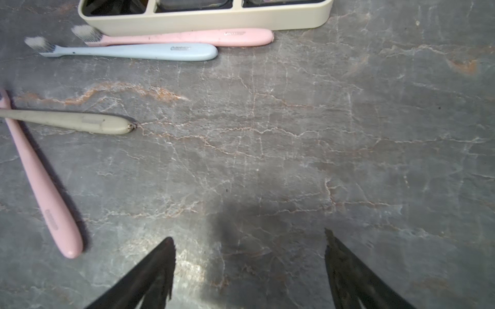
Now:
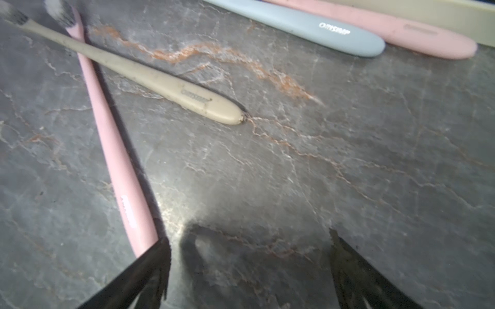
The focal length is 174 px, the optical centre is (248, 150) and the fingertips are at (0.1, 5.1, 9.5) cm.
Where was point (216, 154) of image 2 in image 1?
[118, 158]
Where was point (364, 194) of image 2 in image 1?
[225, 152]
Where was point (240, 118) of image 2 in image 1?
[127, 126]
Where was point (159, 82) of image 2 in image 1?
[65, 119]
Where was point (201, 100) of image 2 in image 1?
[97, 122]
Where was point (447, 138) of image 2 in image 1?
[272, 96]
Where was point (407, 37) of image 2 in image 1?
[228, 39]
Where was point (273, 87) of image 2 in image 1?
[153, 99]
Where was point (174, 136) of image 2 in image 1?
[86, 156]
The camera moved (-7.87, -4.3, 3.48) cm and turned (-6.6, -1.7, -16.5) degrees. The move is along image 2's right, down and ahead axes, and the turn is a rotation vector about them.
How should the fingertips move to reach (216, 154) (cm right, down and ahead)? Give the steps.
Match in image 1: (118, 158)
Lens distortion: small
Corrected for the turn = (118, 158) rotated by (6.6, 1.7, 16.5) degrees = (130, 102)
Disparity in x = 130 - 216 = -86 px
Pixels from centre = 130 - 248 = -118 px
Depth = (focal length * move right - pixels from centre * move ahead) / disparity = (174 * (-7.87) - (-118) * 3.48) / (-86) = (-1369.38 - (-410.64)) / (-86) = -958.74 / (-86) = 11.1 cm
Right of the camera = (x - centre x) * depth / focal length = (216 - 248) * 11.1 / 174 = -2.0 cm
Down from the camera = (y - centre y) * depth / focal length = (154 - 150) * 11.1 / 174 = 0.3 cm
From the fingertips = (right, down, depth) - fingertips = (-2.0, 0.3, 11.1) - (0.1, 5.1, 9.5) = (-2.1, -4.8, 1.6) cm
Between the fingers? no
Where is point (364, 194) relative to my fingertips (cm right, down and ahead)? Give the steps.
Match in image 1: (225, 152)
Lens distortion: small
Corrected for the turn = (225, 152) rotated by (6.6, 1.7, 16.5) degrees = (233, 126)
Disparity in x = 233 - 364 = -131 px
Pixels from centre = 233 - 248 = -15 px
Depth = (focal length * move right - pixels from centre * move ahead) / disparity = (174 * (-7.87) - (-15) * 3.48) / (-131) = (-1369.38 - (-52.2)) / (-131) = -1317.18 / (-131) = 10.1 cm
Right of the camera: about 6.7 cm
Down from the camera: about 2.4 cm
From the fingertips = (right, down, depth) - fingertips = (6.7, 2.4, 10.1) - (0.1, 5.1, 9.5) = (6.6, -2.7, 0.6) cm
Between the fingers? no
